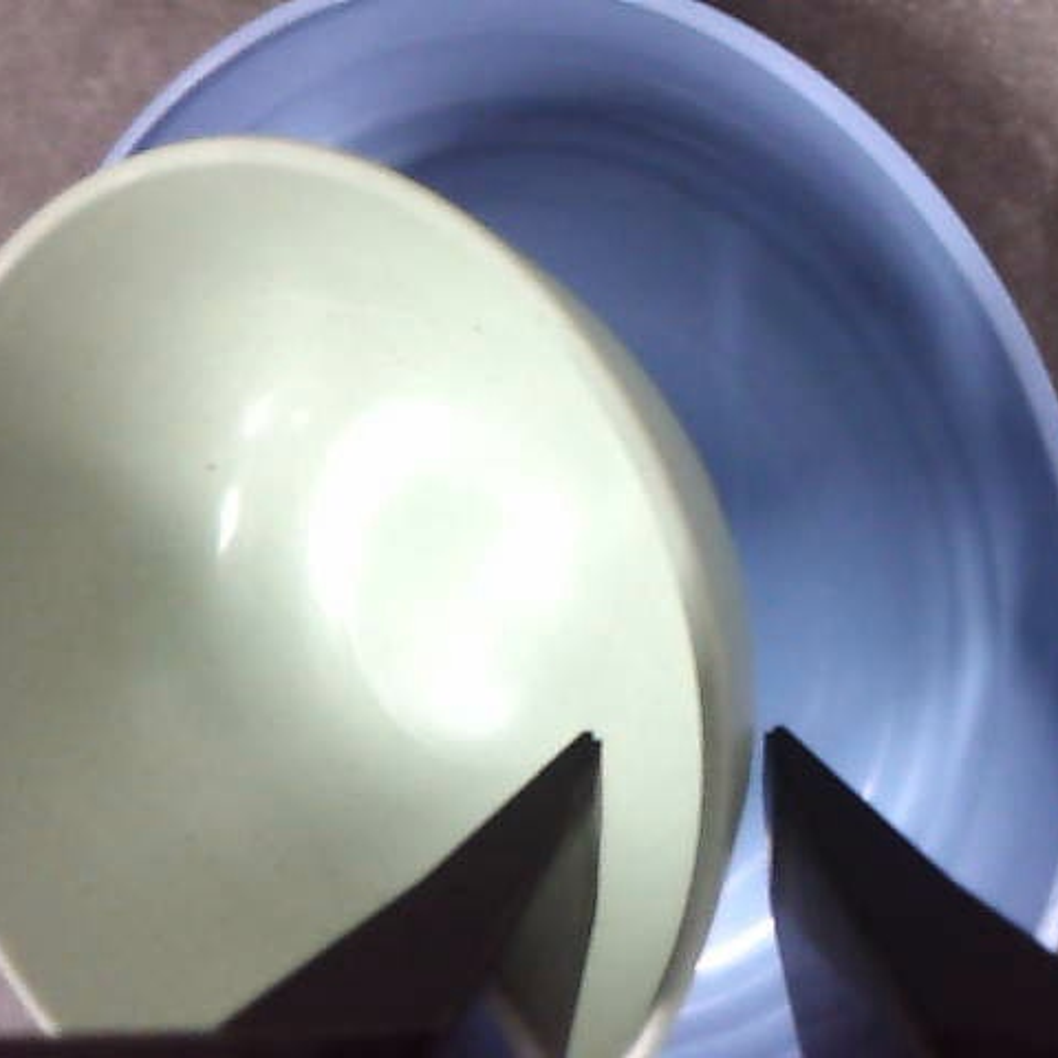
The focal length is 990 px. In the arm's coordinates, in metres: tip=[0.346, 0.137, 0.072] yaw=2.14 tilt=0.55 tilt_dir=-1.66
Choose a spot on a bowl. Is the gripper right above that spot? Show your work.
Bowl: at (340, 523)
Spot straight below the gripper: (791, 702)
Offset right in the picture ~ -0.080 m
Offset up in the picture ~ 0.027 m
Picture right, in the arm's axes = (cos(yaw), sin(yaw)) = (cos(2.14), sin(2.14)) = (-0.539, 0.842)
Picture up, in the arm's axes = (-sin(yaw), cos(yaw)) = (-0.842, -0.539)
Move = offset right * picture right + offset up * picture up = -0.080 * (-0.539, 0.842) + 0.027 * (-0.842, -0.539) = (0.020, -0.082) m
Goal = tip + move = (0.346, 0.137) + (0.020, -0.082) = (0.366, 0.055) m
Length of the move = sqrt(0.020**2 + (-0.082)**2) = 0.084 m
Lined up (within 0.02 m)? 0.084 >= 0.02, so no
